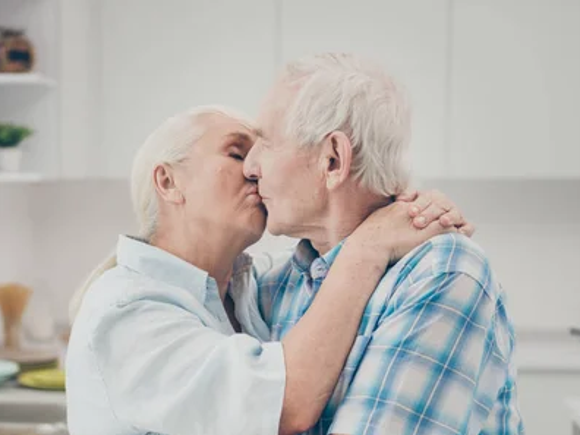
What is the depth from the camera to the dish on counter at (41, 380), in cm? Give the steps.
Edge pixels: (16, 379), (65, 379)
Physical span across the line of sight ≈ 15.4 cm
Span in the image = 65 - 16 = 49 px
Focal length ≈ 1130 px
Depth = focal length · physical span / span in the image = 1130 · 15.4 / 49 = 355.1 cm
